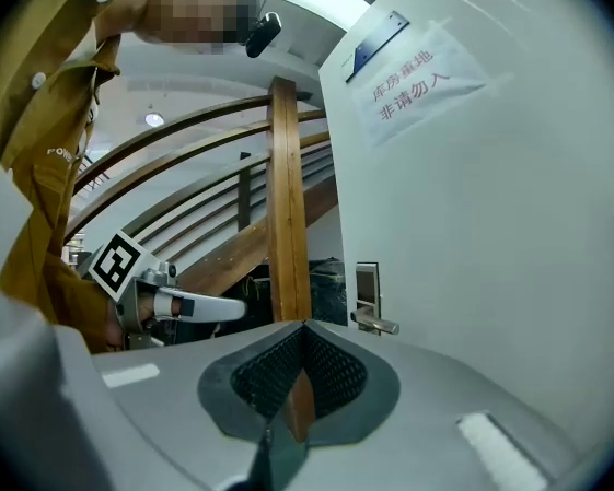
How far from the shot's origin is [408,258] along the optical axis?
1.032ft

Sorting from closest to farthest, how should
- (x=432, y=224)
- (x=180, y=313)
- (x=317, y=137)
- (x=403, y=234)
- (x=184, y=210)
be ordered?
(x=180, y=313), (x=432, y=224), (x=403, y=234), (x=317, y=137), (x=184, y=210)

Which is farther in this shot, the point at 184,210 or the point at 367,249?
the point at 184,210

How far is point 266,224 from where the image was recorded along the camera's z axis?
2.790ft

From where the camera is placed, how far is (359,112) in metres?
0.396

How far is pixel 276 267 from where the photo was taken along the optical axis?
74.4 centimetres

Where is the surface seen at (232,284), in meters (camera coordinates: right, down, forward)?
(-0.366, 0.194, 0.762)

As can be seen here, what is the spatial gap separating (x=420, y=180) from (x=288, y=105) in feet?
3.155

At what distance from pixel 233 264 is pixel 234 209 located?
1.523 metres

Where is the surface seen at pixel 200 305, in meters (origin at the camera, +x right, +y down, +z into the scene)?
(-0.110, 0.063, 0.149)

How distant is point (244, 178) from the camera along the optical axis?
79.99 inches

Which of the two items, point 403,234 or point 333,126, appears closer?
point 403,234

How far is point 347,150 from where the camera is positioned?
0.460 m

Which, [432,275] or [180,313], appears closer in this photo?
[180,313]

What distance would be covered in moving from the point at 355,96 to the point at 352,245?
0.468 m

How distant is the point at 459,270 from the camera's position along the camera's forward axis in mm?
222

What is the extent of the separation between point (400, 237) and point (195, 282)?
2.678ft

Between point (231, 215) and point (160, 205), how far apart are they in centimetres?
155.8

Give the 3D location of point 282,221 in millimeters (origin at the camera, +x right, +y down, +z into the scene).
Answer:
(-111, -111, 750)

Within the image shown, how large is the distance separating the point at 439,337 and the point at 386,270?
0.181 m

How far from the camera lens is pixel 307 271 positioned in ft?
2.582

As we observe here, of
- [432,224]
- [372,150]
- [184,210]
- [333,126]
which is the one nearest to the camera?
[432,224]

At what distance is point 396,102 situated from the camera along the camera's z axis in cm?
28.9
